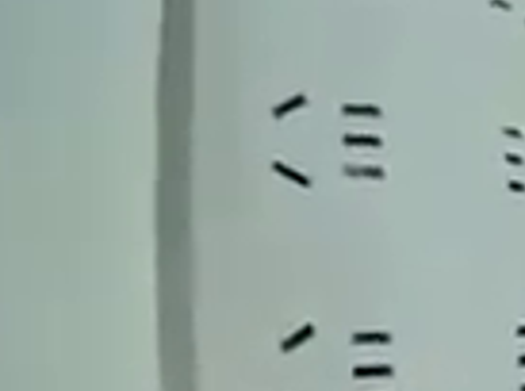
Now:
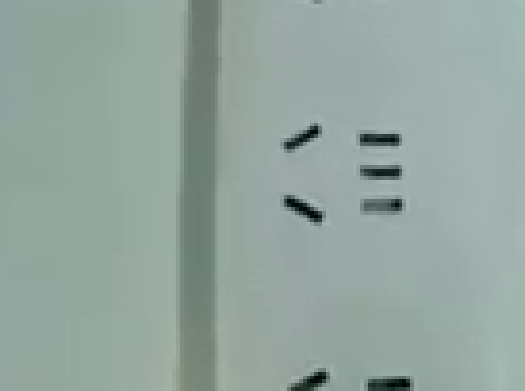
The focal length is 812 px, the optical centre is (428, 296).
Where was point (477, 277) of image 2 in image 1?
[444, 239]
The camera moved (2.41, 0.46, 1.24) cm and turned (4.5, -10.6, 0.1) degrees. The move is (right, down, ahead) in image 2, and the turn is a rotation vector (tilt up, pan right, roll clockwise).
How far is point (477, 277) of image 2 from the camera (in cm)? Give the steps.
Same point in image 1: (444, 239)
Lens distortion: small
With the camera's turn undone = (444, 239) rotated by (-4.5, 10.6, -0.1) degrees = (596, 302)
Disparity in x = 596 − 477 = 119 px
Pixels from centre = 596 − 428 = 168 px
Depth = (focal length × move right − pixels from centre × move ahead) ÷ disparity = (812 × 2.41 − 168 × 1.24) ÷ 119 = (1956.92 − 208.32) ÷ 119 = 1748.6 ÷ 119 = 14.7 cm
